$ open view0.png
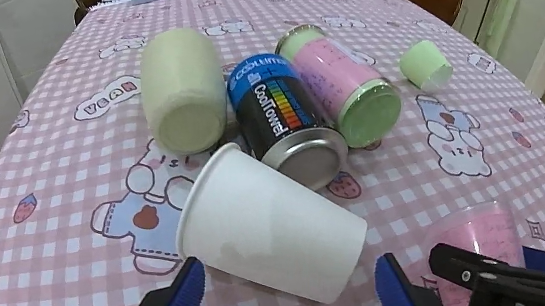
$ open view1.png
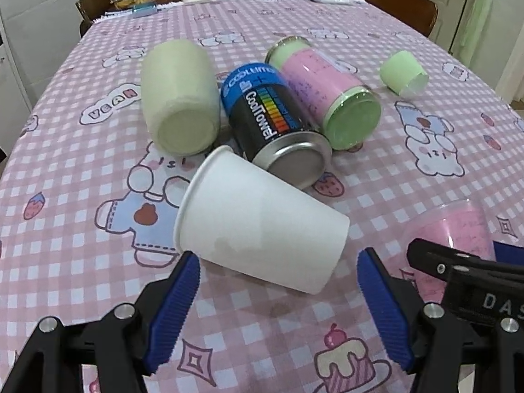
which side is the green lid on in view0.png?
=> right
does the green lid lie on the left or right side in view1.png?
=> right
